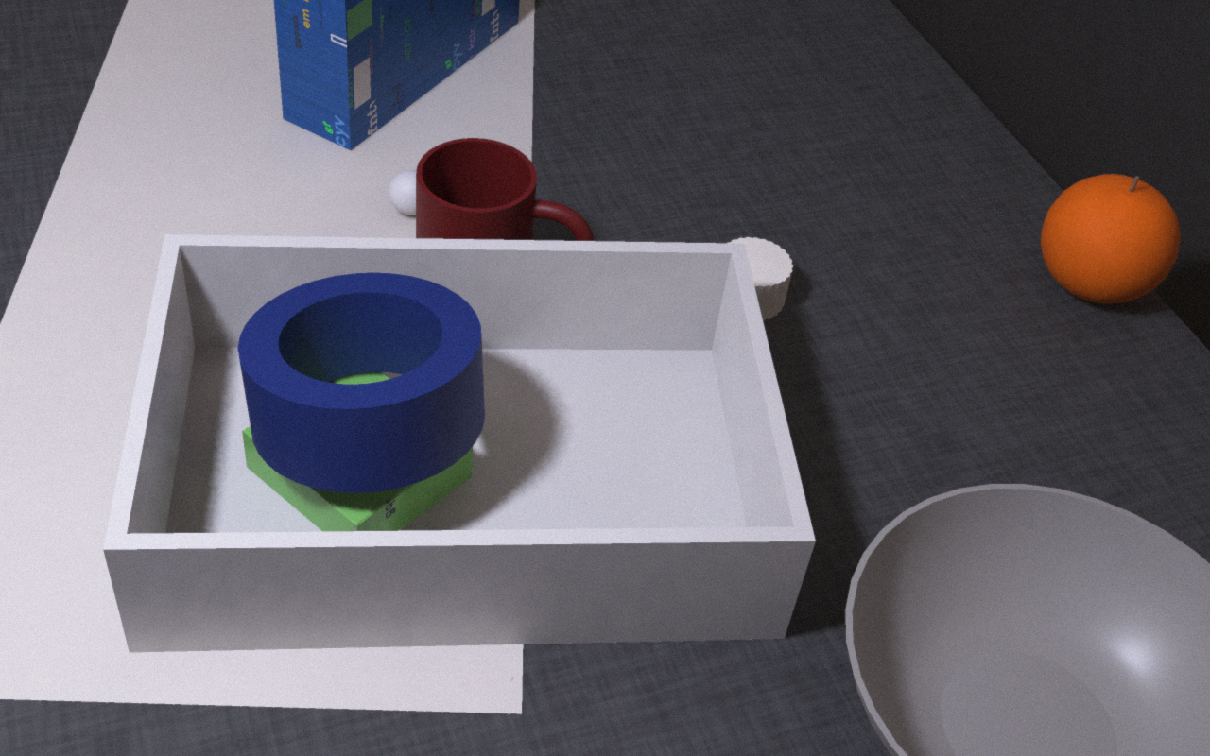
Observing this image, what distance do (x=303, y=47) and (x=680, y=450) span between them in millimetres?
350

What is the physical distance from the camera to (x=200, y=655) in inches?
25.18

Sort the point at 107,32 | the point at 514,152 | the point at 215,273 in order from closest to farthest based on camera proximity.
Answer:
the point at 215,273 → the point at 514,152 → the point at 107,32

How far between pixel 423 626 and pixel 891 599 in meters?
0.215

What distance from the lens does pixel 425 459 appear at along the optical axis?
65.1cm

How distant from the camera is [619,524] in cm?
71.1

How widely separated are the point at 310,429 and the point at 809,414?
0.286m

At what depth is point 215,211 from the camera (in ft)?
2.801

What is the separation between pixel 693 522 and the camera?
0.717 meters

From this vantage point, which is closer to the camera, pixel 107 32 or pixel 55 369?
pixel 55 369

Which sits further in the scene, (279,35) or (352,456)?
(279,35)

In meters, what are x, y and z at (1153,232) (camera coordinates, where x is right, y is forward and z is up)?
(0.316, 0.821, 0.084)

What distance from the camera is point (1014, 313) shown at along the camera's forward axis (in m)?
0.858

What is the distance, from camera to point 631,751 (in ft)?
2.055

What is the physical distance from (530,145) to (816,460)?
1.004ft

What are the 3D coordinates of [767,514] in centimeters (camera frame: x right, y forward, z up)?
(7.7, 67.6, -6.5)

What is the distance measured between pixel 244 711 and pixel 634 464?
0.232 m

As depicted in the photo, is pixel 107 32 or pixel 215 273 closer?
pixel 215 273

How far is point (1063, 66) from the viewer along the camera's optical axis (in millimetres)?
1095

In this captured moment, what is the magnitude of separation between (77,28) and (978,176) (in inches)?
24.37

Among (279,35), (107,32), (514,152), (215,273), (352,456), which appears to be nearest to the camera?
(352,456)

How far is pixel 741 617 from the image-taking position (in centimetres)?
66.0

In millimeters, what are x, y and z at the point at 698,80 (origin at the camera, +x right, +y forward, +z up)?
(65, 1001, 209)
